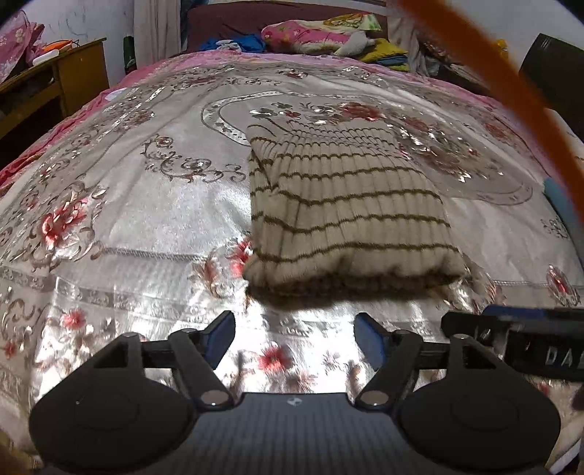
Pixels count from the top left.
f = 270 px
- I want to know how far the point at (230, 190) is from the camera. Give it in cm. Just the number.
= 28
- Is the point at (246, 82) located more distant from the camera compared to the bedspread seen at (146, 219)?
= Yes
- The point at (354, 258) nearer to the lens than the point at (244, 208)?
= Yes
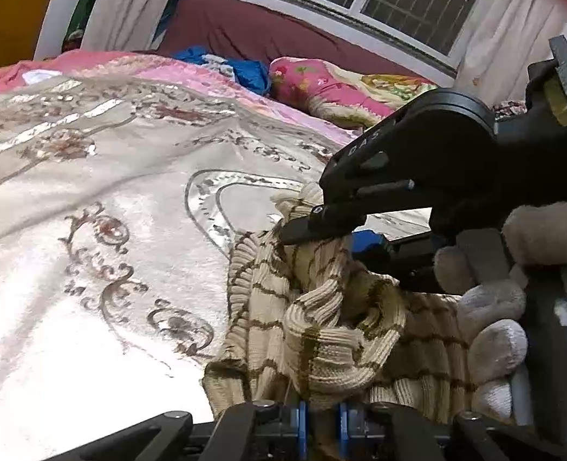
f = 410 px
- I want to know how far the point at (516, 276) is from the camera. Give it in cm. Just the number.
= 14
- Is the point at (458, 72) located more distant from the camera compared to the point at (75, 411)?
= Yes
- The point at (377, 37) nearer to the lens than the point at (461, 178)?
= No
